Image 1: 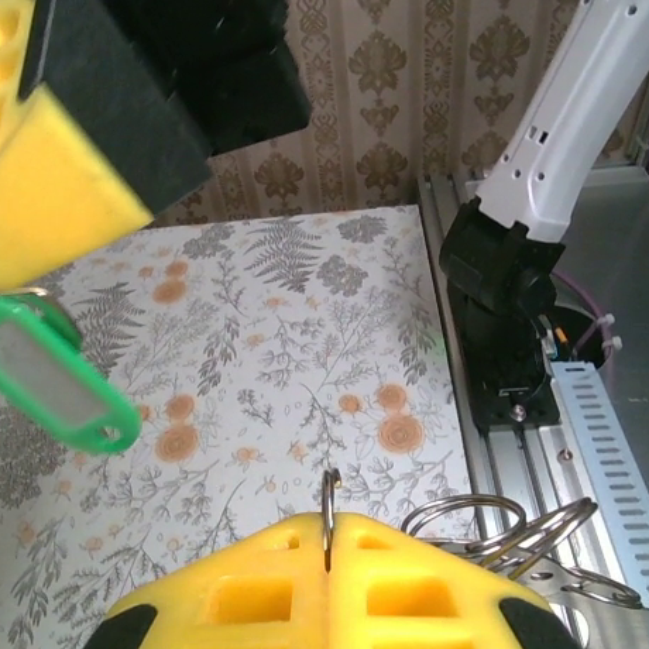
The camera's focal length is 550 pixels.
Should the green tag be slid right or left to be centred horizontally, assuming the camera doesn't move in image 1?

Right

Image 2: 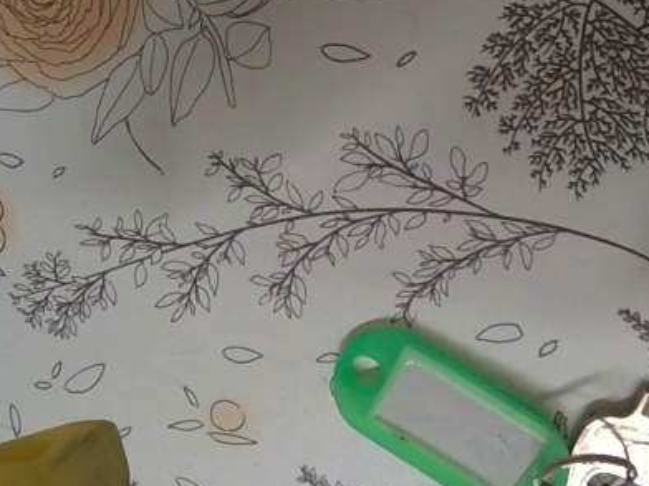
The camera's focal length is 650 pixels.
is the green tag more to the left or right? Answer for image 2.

Right

